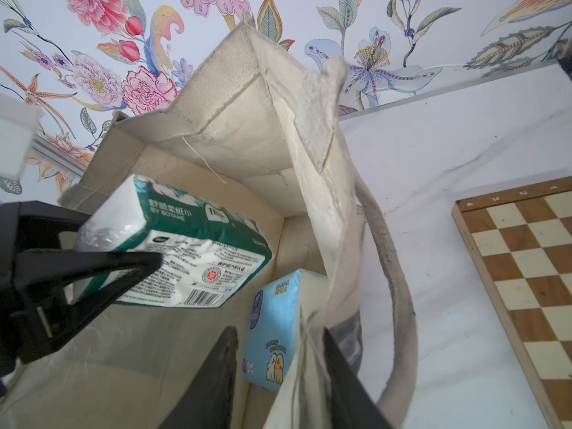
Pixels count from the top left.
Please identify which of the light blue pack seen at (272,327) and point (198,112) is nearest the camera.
point (198,112)
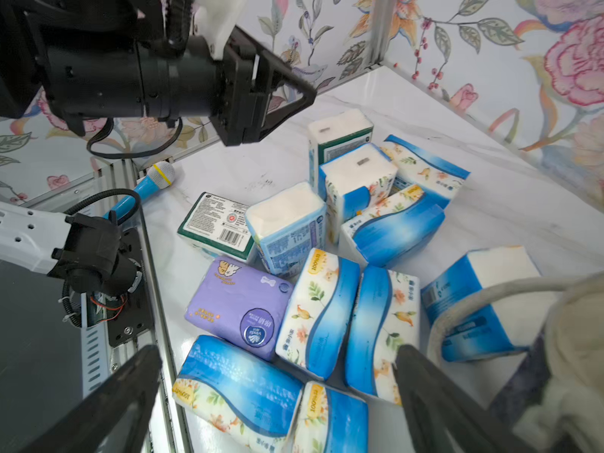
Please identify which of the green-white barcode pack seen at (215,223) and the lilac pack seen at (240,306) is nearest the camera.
the lilac pack
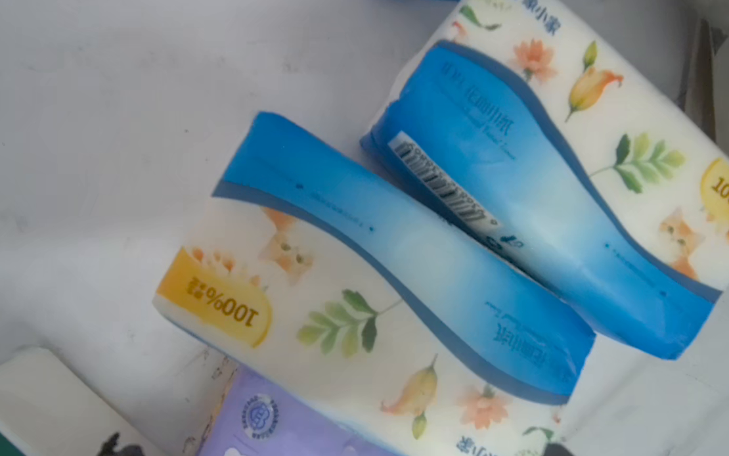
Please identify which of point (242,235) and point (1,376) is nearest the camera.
point (242,235)
